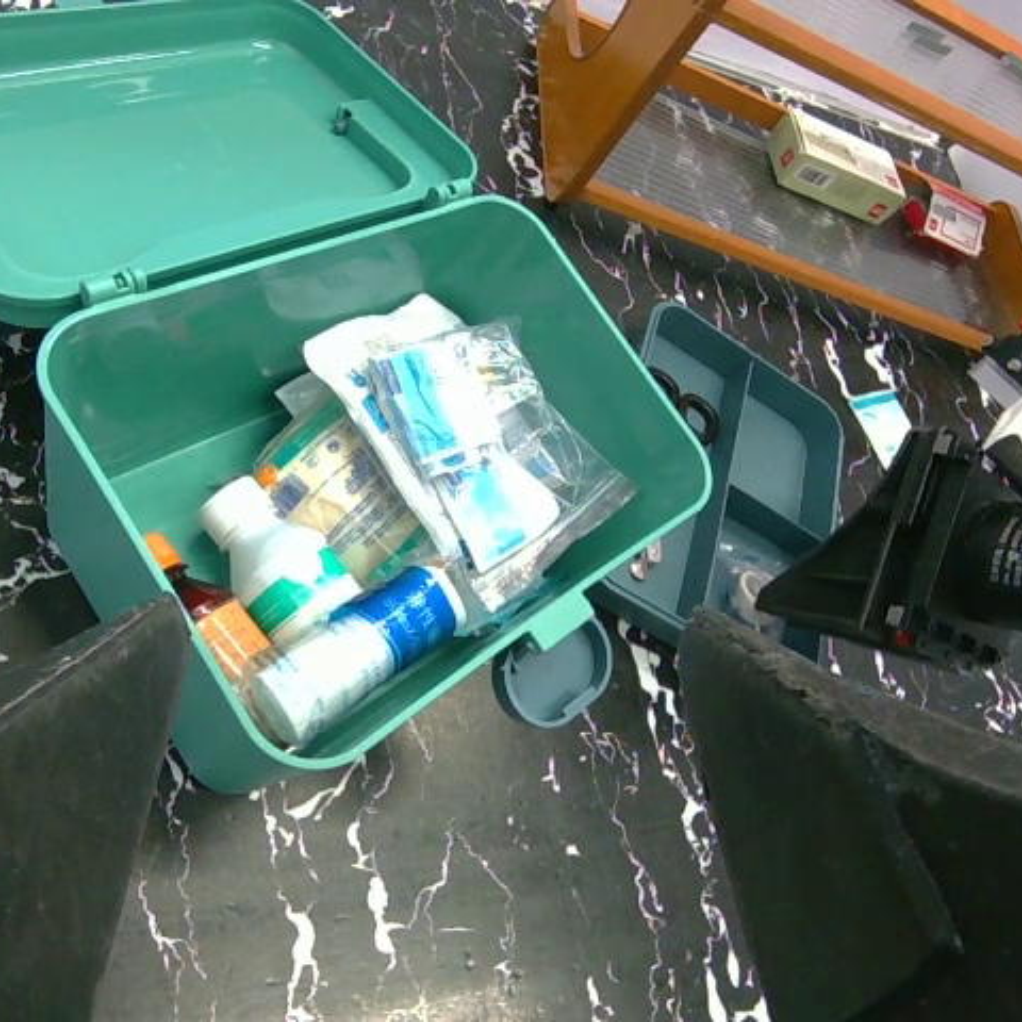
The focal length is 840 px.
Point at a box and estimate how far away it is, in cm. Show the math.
Position in the image: (820, 160)
Edges: (770, 139), (903, 196)
Size in pixels = √((903 - 770)² + (196 - 139)²) = 145 px
Actual size ≈ 12.2 cm
Depth = focal length · actual size / size in pixels = 840 · 12.2 / 145 = 70.7 cm
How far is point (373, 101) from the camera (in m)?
0.39
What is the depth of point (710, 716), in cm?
13.1
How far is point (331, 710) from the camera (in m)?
0.29
